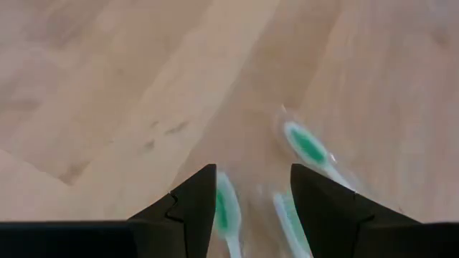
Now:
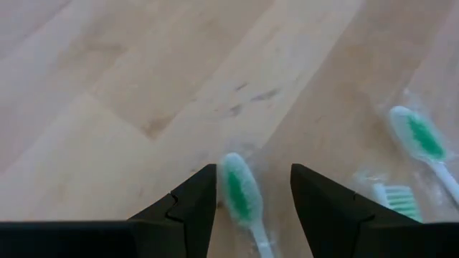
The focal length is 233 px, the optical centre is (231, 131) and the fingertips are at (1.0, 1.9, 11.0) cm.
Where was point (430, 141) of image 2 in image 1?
[316, 149]
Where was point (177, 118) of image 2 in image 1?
[94, 161]
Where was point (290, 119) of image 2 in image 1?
[200, 146]
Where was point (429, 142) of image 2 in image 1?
[315, 150]
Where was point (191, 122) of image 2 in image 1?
[109, 163]
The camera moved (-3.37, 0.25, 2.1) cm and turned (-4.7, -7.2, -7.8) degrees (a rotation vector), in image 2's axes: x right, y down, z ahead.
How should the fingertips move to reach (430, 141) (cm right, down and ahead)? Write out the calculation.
Match in image 1: (316, 149)
Lens distortion: small
Without the rotation = (316, 149) rotated by (4.7, 7.2, 7.8) degrees = (348, 144)
Parallax in x = 348 − 430 = -82 px
Pixels from centre = 348 − 231 = 117 px
Depth = (focal length × move right − pixels from centre × move ahead) / parallax = (233 × (-3.37) − 117 × 2.1) / (-82) = (-785.21 − 245.7) / (-82) = -1030.91 / (-82) = 12.6 cm
Right of the camera ≈ 10.9 cm
Down from the camera ≈ 0.6 cm
Offset = (right, down, depth) − fingertips = (10.9, 0.6, 12.6) − (1.0, 1.9, 11.0) = (9.9, -1.3, 1.6) cm
Is that point where the fingertips would close? no
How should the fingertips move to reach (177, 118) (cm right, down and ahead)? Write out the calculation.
Match in image 1: (94, 161)
Lens distortion: small
Without the rotation = (94, 161) rotated by (4.7, 7.2, 7.8) degrees = (130, 125)
Parallax in x = 130 − 177 = -47 px
Pixels from centre = 130 − 231 = -101 px
Depth = (focal length × move right − pixels from centre × move ahead) / parallax = (233 × (-3.37) − (-101) × 2.1) / (-47) = (-785.21 − (-212.1)) / (-47) = -573.11 / (-47) = 12.2 cm
Right of the camera = (x − centre x) × depth / focal length = (177 − 231) × 12.2 / 233 = -2.8 cm
Down from the camera = (y − centre y) × depth / focal length = (118 − 131) × 12.2 / 233 = -0.7 cm
Offset = (right, down, depth) − fingertips = (-2.8, -0.7, 12.2) − (1.0, 1.9, 11.0) = (-3.8, -2.6, 1.2) cm
Is that point where the fingertips would close? no
